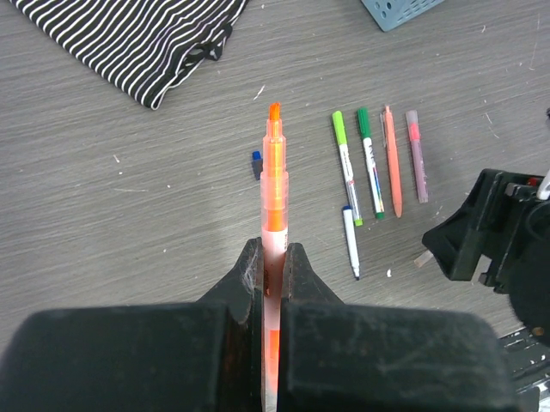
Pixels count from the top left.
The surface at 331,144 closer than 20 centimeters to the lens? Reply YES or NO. NO
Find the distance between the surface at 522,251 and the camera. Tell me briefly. The surface at 522,251 is at a depth of 25.5 centimeters.
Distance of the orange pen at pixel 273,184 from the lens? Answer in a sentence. Judging by eye, the orange pen at pixel 273,184 is 11.8 centimeters from the camera.
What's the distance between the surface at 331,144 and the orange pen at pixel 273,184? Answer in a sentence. The distance of the surface at 331,144 from the orange pen at pixel 273,184 is about 31.4 centimeters.
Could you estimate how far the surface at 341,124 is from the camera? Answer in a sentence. From the viewpoint of this photo, the surface at 341,124 is 40.9 centimeters away.
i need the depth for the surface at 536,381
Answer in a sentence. The picture puts the surface at 536,381 at a depth of 39.5 centimeters.
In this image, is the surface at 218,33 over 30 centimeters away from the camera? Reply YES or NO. YES
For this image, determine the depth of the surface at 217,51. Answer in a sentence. The camera sees the surface at 217,51 at a depth of 40.9 centimeters.
